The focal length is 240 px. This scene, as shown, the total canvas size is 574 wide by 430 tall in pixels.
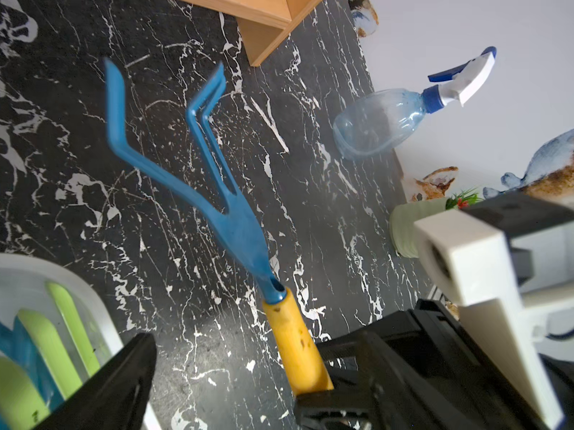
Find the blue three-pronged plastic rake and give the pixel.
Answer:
(237, 223)

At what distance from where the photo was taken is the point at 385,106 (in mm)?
345

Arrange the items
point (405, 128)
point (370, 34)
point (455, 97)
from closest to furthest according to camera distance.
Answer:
point (455, 97) < point (405, 128) < point (370, 34)

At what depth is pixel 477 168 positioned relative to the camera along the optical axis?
0.53m

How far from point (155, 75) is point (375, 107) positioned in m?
0.28

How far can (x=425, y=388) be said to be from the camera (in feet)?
0.23

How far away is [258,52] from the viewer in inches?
10.89

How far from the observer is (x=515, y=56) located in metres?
0.45

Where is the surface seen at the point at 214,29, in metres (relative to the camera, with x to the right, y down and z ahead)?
(-0.082, -0.197, 0.259)

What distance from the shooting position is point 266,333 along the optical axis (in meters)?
0.26

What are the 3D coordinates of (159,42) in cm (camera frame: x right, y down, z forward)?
(-12.2, -15.3, 21.1)

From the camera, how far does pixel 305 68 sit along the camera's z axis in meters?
0.37

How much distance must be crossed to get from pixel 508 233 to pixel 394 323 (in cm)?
8.8

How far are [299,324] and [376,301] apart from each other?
0.32m

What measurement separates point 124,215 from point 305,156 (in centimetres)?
24.0

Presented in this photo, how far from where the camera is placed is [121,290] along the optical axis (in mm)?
167

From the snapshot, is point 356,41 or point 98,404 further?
point 356,41

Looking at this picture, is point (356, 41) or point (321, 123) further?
point (356, 41)
